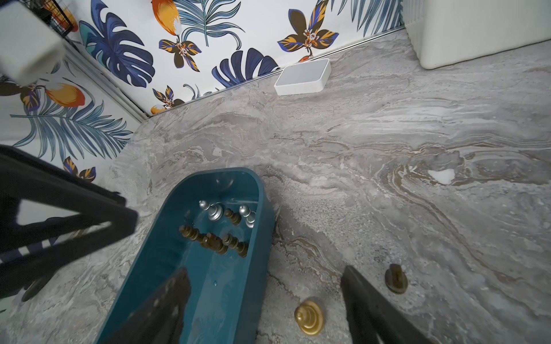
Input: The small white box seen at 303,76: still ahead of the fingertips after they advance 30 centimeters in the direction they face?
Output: Yes
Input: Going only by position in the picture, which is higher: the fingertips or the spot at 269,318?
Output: The fingertips
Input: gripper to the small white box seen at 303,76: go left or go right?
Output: right
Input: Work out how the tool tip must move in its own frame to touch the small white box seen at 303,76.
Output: Right: 6.9 centimeters, up: 6.8 centimeters, forward: 36.3 centimeters
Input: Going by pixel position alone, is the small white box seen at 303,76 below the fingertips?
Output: No
